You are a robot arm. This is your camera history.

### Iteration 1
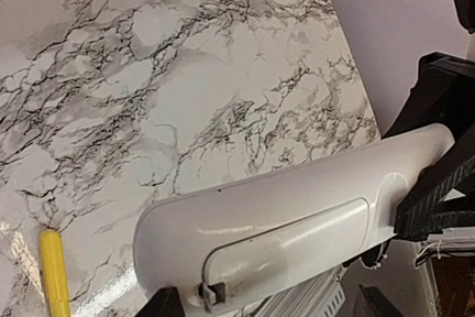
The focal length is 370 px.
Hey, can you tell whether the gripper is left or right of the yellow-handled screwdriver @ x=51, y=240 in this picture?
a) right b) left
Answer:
a)
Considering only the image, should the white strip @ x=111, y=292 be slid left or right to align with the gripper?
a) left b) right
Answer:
b)
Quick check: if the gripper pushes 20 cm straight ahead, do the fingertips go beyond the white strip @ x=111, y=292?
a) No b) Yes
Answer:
b)
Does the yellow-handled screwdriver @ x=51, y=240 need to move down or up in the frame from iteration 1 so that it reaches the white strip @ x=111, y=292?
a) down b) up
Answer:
a)

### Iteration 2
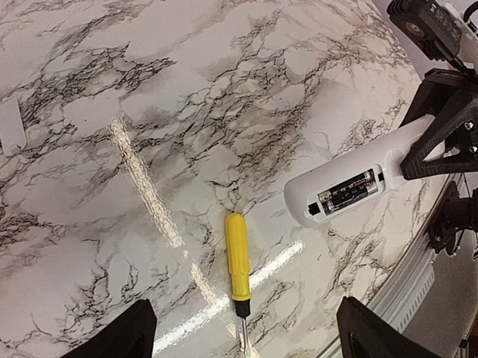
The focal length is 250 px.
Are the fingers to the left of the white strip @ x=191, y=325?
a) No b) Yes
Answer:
a)
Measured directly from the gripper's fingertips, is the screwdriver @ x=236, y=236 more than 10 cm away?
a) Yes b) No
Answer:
a)
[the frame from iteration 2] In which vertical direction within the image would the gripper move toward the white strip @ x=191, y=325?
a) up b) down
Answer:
b)
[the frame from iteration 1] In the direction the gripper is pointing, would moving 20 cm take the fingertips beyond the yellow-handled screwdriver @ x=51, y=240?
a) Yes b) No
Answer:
a)
